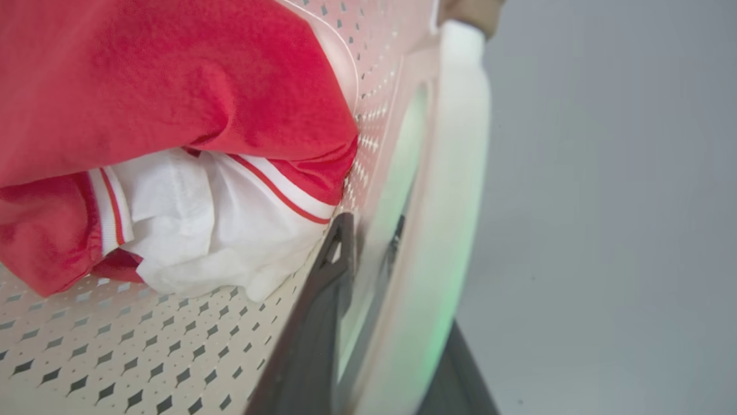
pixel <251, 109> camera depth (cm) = 16.6
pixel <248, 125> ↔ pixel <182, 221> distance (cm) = 6.9
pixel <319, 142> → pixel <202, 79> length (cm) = 6.6
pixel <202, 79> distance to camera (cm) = 15.6
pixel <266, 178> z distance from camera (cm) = 18.7
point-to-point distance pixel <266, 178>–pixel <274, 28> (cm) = 8.4
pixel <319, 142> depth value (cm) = 17.9
